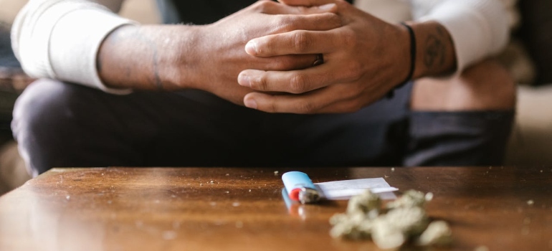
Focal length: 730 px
From the viewpoint of this photo, the white paper slip is 52 cm away.
Of the two, the dark gray pant and the lighter @ (x=300, y=187), the one nearest the camera is the lighter.
